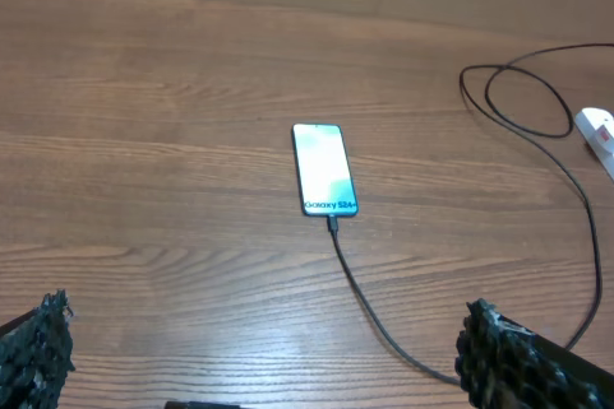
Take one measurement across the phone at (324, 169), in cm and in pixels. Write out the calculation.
Real size ≈ 7.7 cm
Edge pixels: (297, 173), (349, 166)
Size in the image = sqrt((349 - 297)^2 + (173 - 166)^2) = 52 px
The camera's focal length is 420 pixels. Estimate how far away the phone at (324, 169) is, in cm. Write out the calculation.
Distance = focal length * real size / size in the image = 420 * 7.7 / 52 = 62.2 cm
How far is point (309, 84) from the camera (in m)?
0.698
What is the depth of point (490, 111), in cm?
72.7
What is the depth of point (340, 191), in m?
0.567
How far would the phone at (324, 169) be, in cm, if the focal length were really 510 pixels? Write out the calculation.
Distance = focal length * real size / size in the image = 510 * 7.7 / 52 = 75.5 cm
